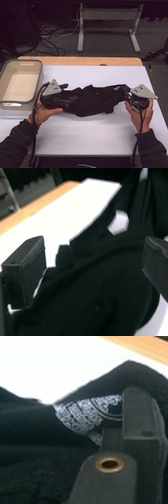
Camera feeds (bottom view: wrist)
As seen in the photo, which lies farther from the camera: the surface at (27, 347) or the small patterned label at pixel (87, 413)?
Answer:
the surface at (27, 347)
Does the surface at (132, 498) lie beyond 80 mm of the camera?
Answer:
no
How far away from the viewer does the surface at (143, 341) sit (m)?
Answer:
0.466 m
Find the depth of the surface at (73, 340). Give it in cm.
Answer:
40.2 cm
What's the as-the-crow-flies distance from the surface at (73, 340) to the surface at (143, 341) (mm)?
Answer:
116 mm
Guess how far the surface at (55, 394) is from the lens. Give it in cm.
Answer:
32.2 cm
